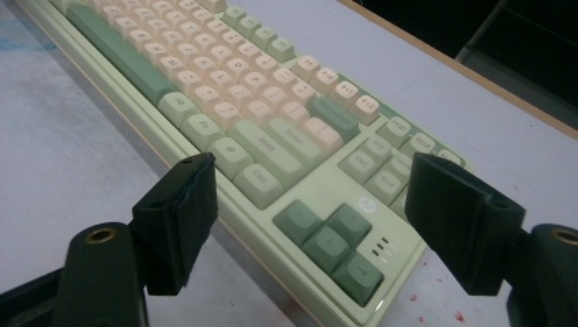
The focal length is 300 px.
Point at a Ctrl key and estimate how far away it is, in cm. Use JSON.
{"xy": [255, 180], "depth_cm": 15.4}
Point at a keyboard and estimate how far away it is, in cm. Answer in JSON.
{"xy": [211, 83], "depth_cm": 19.9}
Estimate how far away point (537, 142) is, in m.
0.321
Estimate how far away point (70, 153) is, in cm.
16.9
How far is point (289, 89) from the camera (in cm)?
21.1
